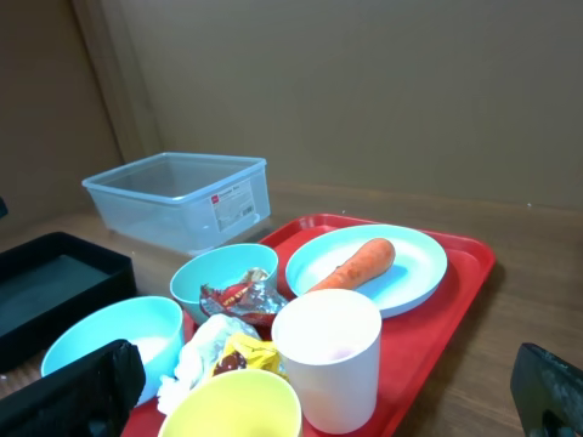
Operator: Would cropping away the right half of this picture keep the part of the red tray seen at 418,331 in view?
Robot: No
Operator: If the gripper moves left in the camera's view, relative to the yellow cup seen at 243,404 is it heading away from it or toward it?
Robot: Toward it
Operator: Which side of the frame, right or left, would you cut away to lose the yellow cup seen at 243,404 while keeping the smooth orange carrot seen at 369,262?
Robot: Left
Operator: Someone directly behind the camera, looking where it looks, wants to face the red tray seen at 418,331. Should they turn left or right?
Robot: Right
Operator: Suppose a person claims the smooth orange carrot seen at 369,262 is farther from the lens than the yellow cup seen at 243,404. Is that person right or wrong?
Robot: Right
Operator: Which of the smooth orange carrot seen at 369,262 or the yellow cup seen at 243,404 could a straight wire from the camera reach only using the longer length?
Robot: The smooth orange carrot
